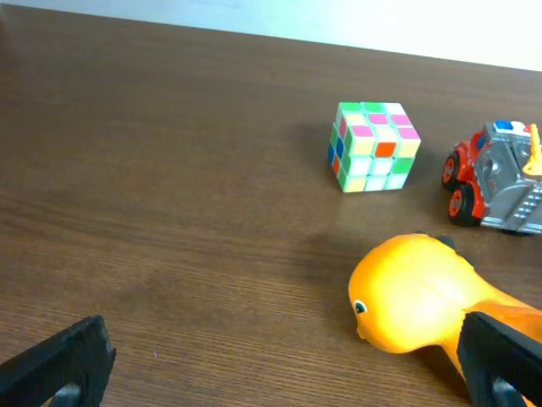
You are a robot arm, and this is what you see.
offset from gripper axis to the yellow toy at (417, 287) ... 7 cm to the right and 5 cm down
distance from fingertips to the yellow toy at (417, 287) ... 12 cm
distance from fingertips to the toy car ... 23 cm
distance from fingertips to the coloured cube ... 22 cm
